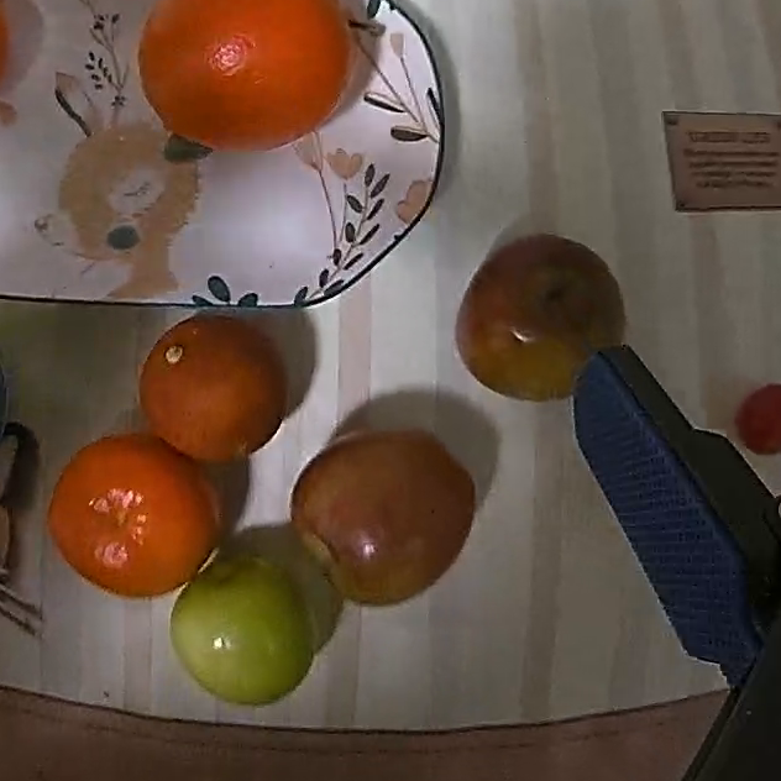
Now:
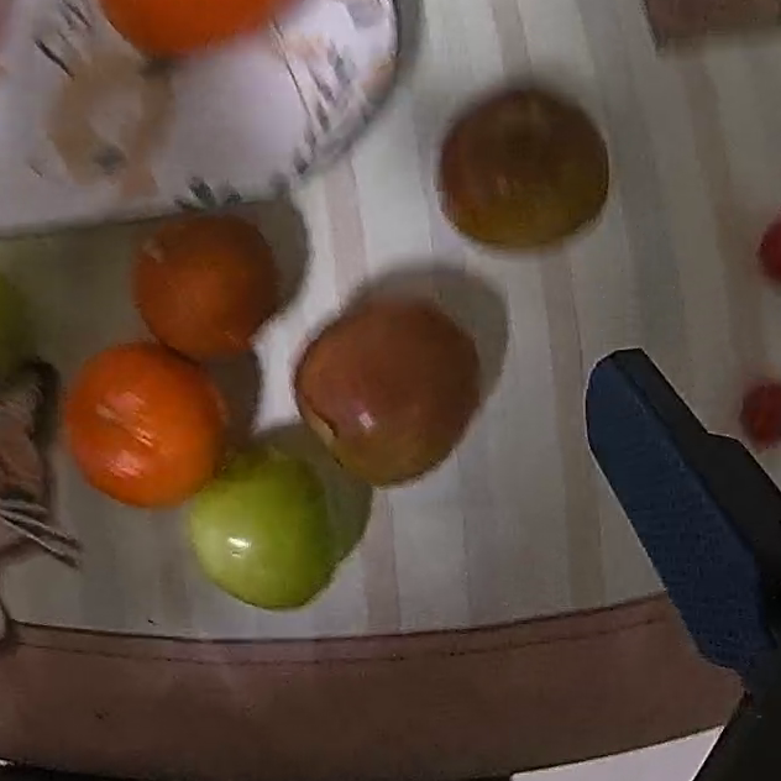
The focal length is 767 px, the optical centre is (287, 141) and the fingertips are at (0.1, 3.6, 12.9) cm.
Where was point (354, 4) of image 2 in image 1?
[398, 121]
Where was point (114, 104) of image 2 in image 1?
[133, 180]
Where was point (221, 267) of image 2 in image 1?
[235, 376]
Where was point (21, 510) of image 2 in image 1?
out of view
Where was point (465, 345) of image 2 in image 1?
[465, 483]
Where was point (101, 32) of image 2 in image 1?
[131, 101]
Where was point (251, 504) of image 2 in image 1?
[239, 609]
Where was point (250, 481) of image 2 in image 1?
[238, 585]
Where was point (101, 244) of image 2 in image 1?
[102, 323]
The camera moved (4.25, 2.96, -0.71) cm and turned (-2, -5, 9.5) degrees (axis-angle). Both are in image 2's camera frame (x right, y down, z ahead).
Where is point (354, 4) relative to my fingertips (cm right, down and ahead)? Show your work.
Same point in image 1: (398, 121)
Lens distortion: small
Without the rotation = (398, 121) rotated by (2, 5, -9.5) degrees = (460, 70)
Shift in x = 460 − 354 = 106 px
Pixels from centre = 460 − 287 = 173 px
Depth = (focal length × move right − pixels from centre × move ahead) / shift = (767 × 4.25 − 173 × (-0.71)) / 106 = (3259.75 − (-122.83)) / 106 = 3382.58 / 106 = 31.9 cm
Right of the camera = (x − centre x) × depth / focal length = (354 − 287) × 31.9 / 767 = 2.8 cm
Down from the camera = (y − centre y) × depth / focal length = (4 − 141) × 31.9 / 767 = -5.7 cm
From the fingertips = (right, down, depth) − fingertips = (2.8, -5.7, 31.9) − (0.1, 3.6, 12.9) = (2.7, -9.3, 19.0) cm
Would closing now pinch that exact spot? no
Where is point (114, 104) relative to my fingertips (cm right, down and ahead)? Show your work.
Same point in image 1: (133, 180)
Lens distortion: small
Without the rotation = (133, 180) rotated by (2, 5, -9.5) degrees = (208, 172)
Shift in x = 208 − 114 = 94 px
Pixels from centre = 208 − 287 = -79 px
Depth = (focal length × move right − pixels from centre × move ahead) / shift = (767 × 4.25 − (-79) × (-0.71)) / 94 = (3259.75 − 56.09) / 94 = 3203.66 / 94 = 34.1 cm
Right of the camera = (x − centre x) × depth / focal length = (114 − 287) × 34.1 / 767 = -7.7 cm
Down from the camera = (y − centre y) × depth / focal length = (104 − 141) × 34.1 / 767 = -1.6 cm
From the fingertips = (right, down, depth) − fingertips = (-7.7, -1.6, 34.1) − (0.1, 3.6, 12.9) = (-7.8, -5.2, 21.2) cm
Would closing now pinch that exact spot? no
